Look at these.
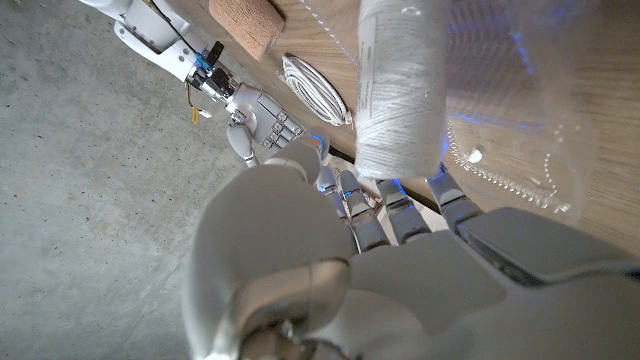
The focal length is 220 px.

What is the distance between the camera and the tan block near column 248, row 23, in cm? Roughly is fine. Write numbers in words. twenty-nine centimetres
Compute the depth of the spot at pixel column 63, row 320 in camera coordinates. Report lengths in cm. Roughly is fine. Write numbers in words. eighty-six centimetres
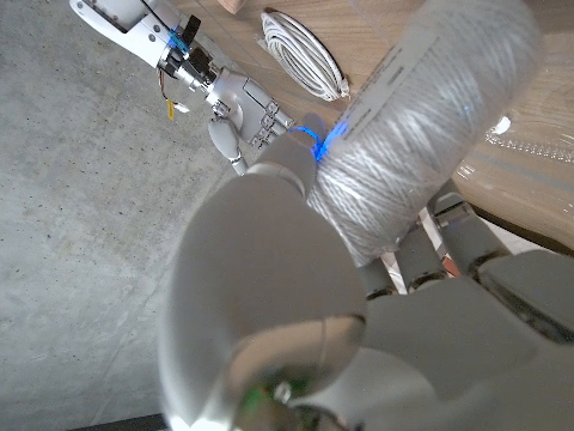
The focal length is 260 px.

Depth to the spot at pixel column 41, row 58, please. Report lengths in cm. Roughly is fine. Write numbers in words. seventy-two centimetres
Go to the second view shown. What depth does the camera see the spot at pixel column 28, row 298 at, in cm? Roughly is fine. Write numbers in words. ninety-two centimetres
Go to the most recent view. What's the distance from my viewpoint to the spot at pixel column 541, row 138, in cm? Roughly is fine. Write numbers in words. twenty-three centimetres
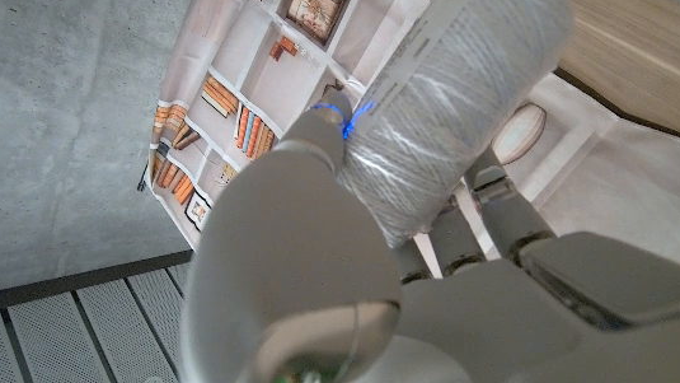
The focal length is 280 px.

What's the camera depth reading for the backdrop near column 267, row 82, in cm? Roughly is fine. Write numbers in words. seventy-five centimetres
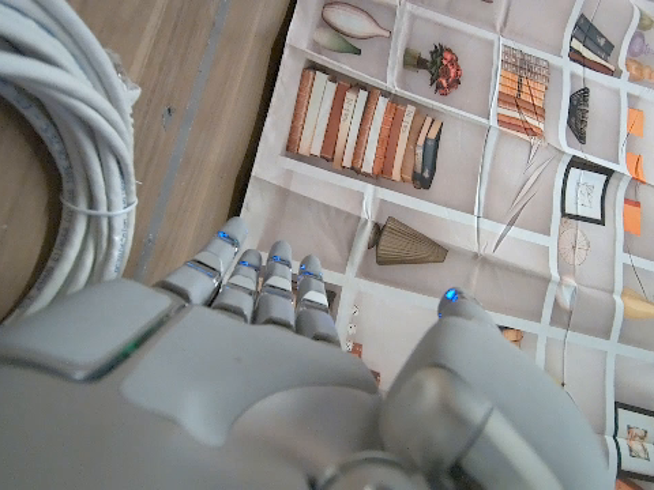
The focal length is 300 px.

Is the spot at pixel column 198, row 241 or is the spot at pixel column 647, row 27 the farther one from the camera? the spot at pixel column 647, row 27
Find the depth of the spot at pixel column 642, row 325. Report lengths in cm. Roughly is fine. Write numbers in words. fifty-four centimetres
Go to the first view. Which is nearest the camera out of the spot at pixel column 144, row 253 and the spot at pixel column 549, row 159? the spot at pixel column 549, row 159
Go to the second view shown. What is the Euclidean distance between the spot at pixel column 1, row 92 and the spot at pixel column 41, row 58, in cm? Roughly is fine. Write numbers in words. twelve centimetres
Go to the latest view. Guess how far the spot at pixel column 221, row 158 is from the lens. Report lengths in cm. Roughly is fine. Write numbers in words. thirty-six centimetres
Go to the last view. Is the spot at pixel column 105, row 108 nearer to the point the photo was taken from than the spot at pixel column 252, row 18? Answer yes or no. yes
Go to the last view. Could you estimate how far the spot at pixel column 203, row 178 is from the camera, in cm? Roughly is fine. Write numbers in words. thirty-three centimetres
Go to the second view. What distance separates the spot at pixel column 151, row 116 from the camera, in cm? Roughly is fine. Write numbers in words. eighty-seven centimetres
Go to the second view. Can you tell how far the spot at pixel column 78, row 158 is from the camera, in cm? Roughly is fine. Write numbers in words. eighty-three centimetres
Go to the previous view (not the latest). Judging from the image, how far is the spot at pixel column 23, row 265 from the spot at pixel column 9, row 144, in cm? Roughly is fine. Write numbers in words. fifty-two centimetres
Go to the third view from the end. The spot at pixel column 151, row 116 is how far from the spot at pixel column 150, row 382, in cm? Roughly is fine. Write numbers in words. one hundred fourteen centimetres
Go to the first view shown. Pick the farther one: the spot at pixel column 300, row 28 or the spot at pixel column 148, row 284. the spot at pixel column 148, row 284
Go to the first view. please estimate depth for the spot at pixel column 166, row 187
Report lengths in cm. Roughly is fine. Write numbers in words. eighty-seven centimetres
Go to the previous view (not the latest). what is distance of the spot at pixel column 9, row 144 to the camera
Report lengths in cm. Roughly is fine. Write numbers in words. eighty-six centimetres
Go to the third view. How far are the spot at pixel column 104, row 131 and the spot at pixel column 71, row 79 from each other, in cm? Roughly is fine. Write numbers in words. nineteen centimetres
